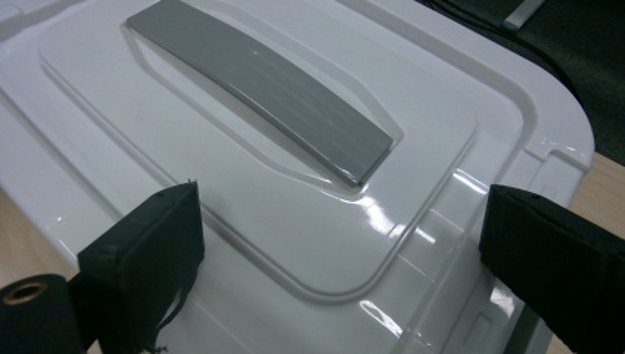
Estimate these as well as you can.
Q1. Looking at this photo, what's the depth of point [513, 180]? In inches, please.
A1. 4

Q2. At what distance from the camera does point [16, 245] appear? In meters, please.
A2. 0.22

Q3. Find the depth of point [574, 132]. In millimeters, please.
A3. 124

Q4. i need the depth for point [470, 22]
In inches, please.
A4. 53

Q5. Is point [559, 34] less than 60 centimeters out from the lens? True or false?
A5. False.

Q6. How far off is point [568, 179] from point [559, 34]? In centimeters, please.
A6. 170

